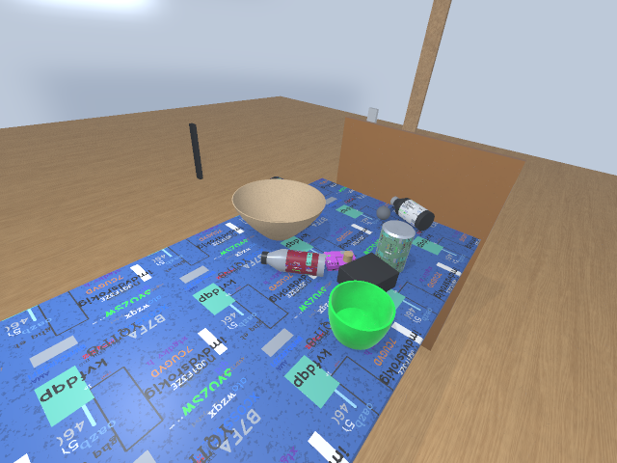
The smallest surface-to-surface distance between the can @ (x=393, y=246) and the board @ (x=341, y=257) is 4.5cm.
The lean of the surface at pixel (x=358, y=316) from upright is 90 degrees.
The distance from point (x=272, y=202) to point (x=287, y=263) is 26.6cm.
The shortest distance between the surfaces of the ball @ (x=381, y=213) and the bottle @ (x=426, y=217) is 2.4cm.
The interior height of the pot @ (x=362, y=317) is 6.1cm.
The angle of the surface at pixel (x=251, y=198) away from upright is 34 degrees.
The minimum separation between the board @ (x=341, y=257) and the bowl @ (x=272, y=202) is 7.5cm.
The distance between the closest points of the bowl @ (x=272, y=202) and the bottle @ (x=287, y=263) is 4.3cm.
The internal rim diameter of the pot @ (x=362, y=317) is 11.0cm.
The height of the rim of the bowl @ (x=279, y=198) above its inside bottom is 9.8cm.
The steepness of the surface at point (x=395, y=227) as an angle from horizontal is 0 degrees.
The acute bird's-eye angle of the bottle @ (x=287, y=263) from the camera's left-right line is 6 degrees.
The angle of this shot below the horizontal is 34 degrees.
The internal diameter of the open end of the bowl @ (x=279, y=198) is 23.4cm.
